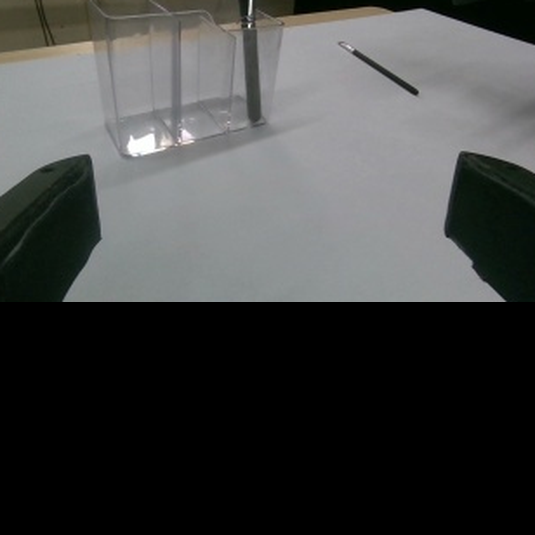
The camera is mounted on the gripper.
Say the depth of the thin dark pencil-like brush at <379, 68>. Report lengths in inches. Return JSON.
{"estimate_in": 17.5}

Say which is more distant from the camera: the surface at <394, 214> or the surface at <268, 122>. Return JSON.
{"estimate": "surface at <268, 122>"}

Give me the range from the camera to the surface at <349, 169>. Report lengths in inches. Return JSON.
{"estimate_in": 11.3}

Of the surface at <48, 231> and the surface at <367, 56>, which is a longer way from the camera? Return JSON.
{"estimate": "surface at <367, 56>"}

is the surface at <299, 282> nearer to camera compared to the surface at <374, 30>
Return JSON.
{"estimate": true}

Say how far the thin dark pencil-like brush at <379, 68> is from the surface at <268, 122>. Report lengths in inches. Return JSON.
{"estimate_in": 7.5}

